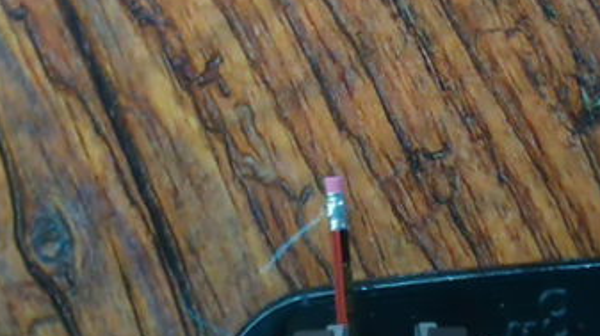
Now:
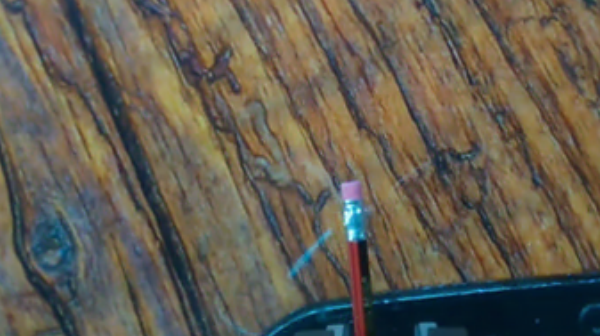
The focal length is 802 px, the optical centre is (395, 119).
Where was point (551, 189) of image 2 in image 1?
[514, 185]
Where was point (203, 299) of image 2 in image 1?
[194, 288]
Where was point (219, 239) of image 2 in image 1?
[209, 232]
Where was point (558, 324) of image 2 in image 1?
[520, 308]
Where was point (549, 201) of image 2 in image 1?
[513, 197]
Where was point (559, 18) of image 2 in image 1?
[523, 29]
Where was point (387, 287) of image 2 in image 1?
[364, 275]
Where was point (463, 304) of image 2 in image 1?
[435, 291]
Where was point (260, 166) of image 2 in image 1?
[248, 164]
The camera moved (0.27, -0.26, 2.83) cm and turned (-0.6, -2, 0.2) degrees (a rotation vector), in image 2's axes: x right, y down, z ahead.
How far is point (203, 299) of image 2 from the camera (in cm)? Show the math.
Match in image 1: (194, 288)
Lens distortion: small
Corrected for the turn = (194, 288) rotated by (0.6, 2, -0.2) degrees = (224, 279)
Disparity in x = 224 - 203 = 21 px
Pixels from centre = 224 - 395 = -171 px
Depth = (focal length * move right - pixels from centre * move ahead) / disparity = (802 * 0.27 - (-171) * 2.83) / 21 = (216.54 - (-483.93)) / 21 = 700.47 / 21 = 33.4 cm
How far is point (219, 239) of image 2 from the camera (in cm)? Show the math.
Match in image 1: (209, 232)
Lens distortion: small
Corrected for the turn = (209, 232) rotated by (0.6, 2, -0.2) degrees = (239, 223)
Disparity in x = 239 - 219 = 20 px
Pixels from centre = 239 - 395 = -156 px
Depth = (focal length * move right - pixels from centre * move ahead) / disparity = (802 * 0.27 - (-156) * 2.83) / 20 = (216.54 - (-441.48)) / 20 = 658.02 / 20 = 32.9 cm
